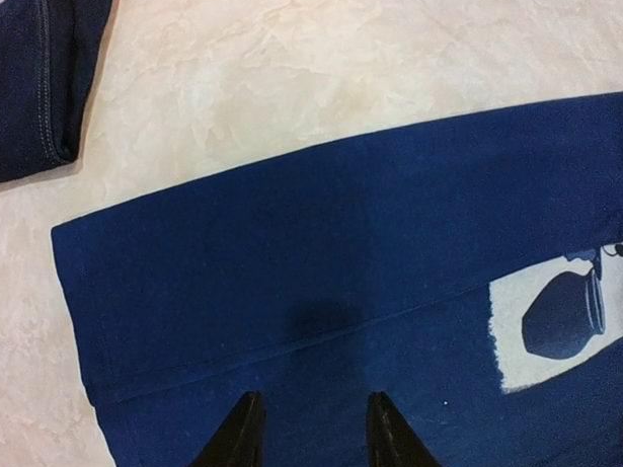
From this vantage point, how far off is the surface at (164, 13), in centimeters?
Roughly 22.4 cm from the viewpoint.
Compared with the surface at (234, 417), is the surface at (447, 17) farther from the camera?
Yes
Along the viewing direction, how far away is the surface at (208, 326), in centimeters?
The surface at (208, 326) sits about 18.9 cm away.
